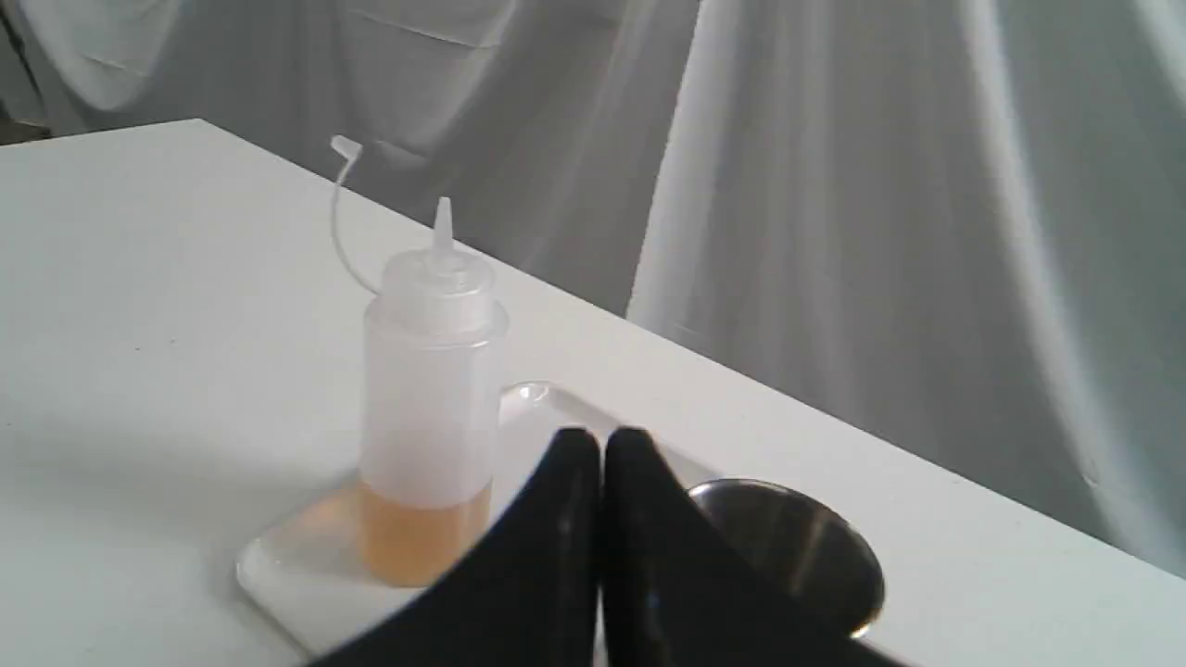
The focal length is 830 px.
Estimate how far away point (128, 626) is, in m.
0.36
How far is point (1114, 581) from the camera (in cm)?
53.4
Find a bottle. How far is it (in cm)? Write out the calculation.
Position in the image: (434, 322)
Edges: (364, 390), (500, 394)
Size in the image = √((500 − 364)² + (394 − 390)²) = 136 px
True size ≈ 6.5 cm
Distance = focal length × true size / size in the image = 830 × 6.5 / 136 = 39.7 cm
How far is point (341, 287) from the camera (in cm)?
67.8
